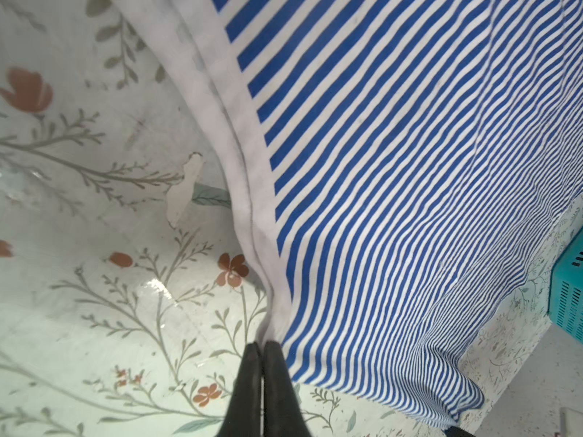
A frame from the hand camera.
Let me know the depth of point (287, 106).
About 10.7 centimetres.
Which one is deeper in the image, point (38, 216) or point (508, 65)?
Point (508, 65).
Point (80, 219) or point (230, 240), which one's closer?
Point (80, 219).
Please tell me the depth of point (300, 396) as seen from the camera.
About 18.7 centimetres.
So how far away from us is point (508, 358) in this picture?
About 48.7 centimetres.
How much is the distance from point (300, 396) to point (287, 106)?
About 18.9 centimetres.
